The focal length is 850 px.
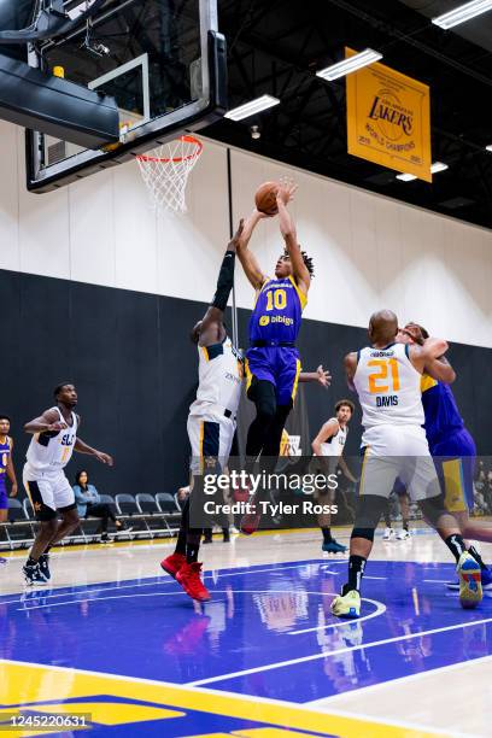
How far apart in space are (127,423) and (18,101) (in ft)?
36.3

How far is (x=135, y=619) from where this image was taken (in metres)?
6.19

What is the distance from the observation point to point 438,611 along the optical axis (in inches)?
239

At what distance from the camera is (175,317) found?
18703mm

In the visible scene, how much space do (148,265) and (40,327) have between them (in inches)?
118

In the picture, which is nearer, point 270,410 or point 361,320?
point 270,410

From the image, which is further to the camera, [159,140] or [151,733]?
[159,140]

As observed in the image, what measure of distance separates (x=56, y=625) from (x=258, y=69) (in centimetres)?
1559

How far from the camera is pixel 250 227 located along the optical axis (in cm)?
656

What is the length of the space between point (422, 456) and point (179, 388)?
1284 centimetres

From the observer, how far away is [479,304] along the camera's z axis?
87.9 feet

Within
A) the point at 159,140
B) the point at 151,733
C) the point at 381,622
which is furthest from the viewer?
the point at 159,140

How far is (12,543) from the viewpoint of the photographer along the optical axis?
14516mm

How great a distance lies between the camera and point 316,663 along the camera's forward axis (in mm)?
4395

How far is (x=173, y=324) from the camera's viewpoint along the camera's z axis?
18672 mm

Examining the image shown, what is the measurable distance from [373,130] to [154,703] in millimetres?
11612

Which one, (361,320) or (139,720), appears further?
(361,320)

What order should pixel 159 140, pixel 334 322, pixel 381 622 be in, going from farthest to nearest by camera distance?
pixel 334 322 > pixel 159 140 > pixel 381 622

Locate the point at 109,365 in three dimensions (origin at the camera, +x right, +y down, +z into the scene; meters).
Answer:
(-2.82, -0.06, 17.50)

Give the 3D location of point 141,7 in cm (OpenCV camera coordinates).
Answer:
(-99, -343, 806)

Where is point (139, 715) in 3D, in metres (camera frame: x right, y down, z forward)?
(-0.44, 1.42, 3.49)

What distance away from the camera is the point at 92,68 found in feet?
26.4

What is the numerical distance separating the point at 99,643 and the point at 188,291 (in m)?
14.2
